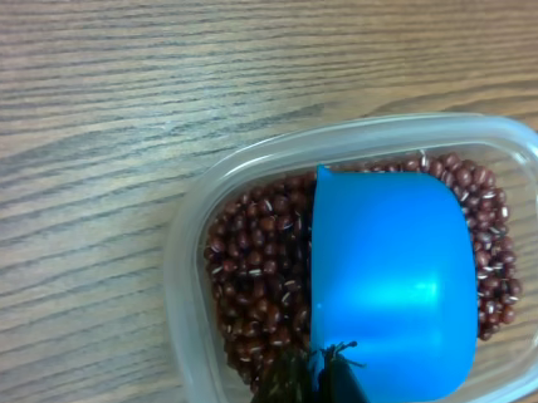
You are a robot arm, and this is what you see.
Prompt: Would turning the camera left reduce the error in centring the blue scoop seen at (395, 295)?
Response: No

Prompt: If the camera swivels sideways, in which direction, left or right, does the bowl seen at (513, 157) get centred before it is lost?
Response: Right

